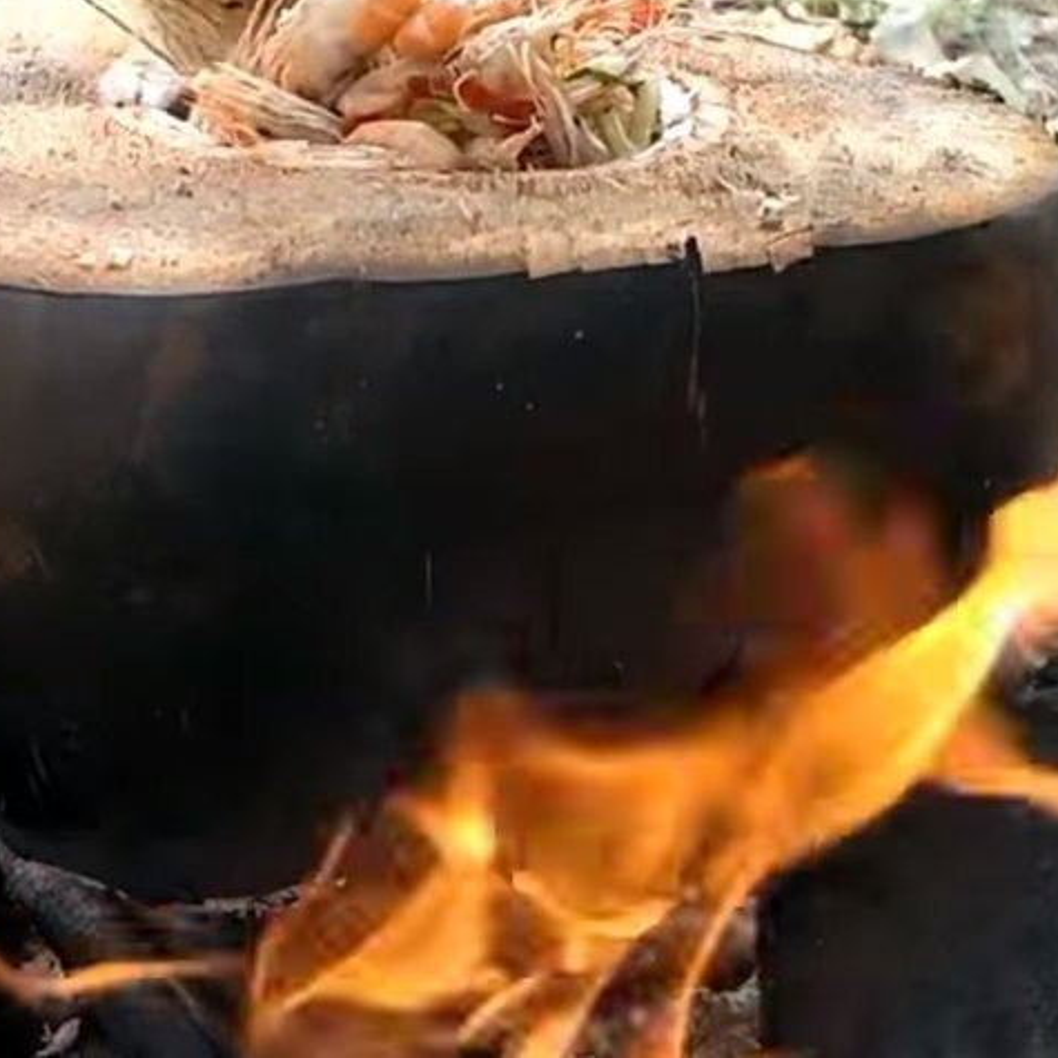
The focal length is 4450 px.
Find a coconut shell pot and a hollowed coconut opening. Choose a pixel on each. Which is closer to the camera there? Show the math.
Coconut shell pot: pixel (337, 408), depth ≈ 51.5 cm
Hollowed coconut opening: pixel (375, 139), depth ≈ 56.8 cm
Comparison: 51.5 < 56.8
Closer: coconut shell pot
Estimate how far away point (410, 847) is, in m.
0.562
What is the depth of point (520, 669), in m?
0.530
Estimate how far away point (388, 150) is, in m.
0.564
